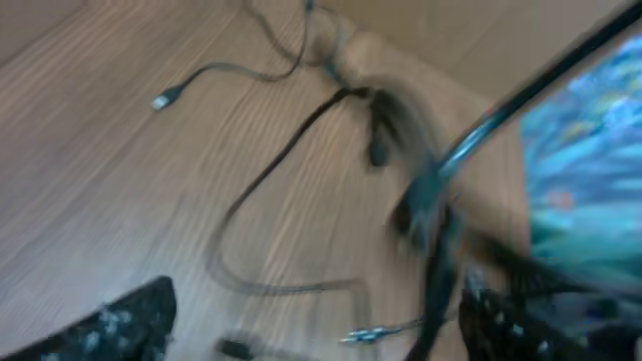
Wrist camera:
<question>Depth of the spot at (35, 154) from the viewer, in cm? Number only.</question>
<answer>35.6</answer>
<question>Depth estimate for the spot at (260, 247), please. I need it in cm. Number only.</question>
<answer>39.5</answer>
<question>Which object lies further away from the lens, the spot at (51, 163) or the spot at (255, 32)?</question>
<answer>spot at (255, 32)</answer>
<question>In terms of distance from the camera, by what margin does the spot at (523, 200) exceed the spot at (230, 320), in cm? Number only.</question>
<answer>26.9</answer>
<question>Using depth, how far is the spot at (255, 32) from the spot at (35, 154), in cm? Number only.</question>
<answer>37.6</answer>
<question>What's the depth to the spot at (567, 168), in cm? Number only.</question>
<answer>86.9</answer>
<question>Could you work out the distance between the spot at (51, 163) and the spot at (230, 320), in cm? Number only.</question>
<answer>26.3</answer>
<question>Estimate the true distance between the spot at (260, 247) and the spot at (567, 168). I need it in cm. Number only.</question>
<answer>88.2</answer>
